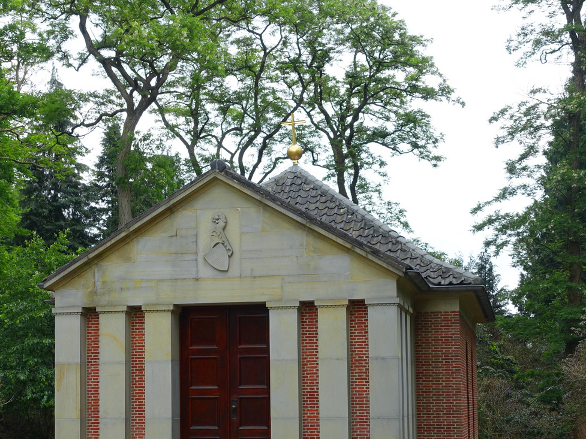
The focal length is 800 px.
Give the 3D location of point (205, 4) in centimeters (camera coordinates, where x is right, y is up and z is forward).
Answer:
(-336, 823, 3093)

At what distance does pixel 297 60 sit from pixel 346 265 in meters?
21.8

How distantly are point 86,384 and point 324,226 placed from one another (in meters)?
4.99

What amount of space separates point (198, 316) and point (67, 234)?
87.8 ft

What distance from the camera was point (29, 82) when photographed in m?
37.7

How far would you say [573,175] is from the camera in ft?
92.1

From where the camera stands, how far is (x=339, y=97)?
3373cm

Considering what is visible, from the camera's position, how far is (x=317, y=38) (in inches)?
1312

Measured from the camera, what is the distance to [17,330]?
2289 cm

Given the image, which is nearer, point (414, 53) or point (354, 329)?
point (354, 329)

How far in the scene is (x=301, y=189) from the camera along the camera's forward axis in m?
16.4

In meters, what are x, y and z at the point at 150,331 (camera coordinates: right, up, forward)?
(-2.41, -1.90, 13.43)

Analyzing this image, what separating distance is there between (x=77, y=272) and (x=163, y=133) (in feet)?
61.2

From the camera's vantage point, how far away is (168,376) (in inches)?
521

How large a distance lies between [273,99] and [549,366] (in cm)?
1529

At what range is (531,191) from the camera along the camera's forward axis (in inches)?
1212

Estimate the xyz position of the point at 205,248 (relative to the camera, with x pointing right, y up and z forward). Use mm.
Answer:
(-1482, -499, 13470)

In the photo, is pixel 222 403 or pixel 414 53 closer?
pixel 222 403

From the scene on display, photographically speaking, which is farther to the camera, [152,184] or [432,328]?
[152,184]

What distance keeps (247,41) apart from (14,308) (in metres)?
15.3

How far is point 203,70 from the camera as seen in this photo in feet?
100
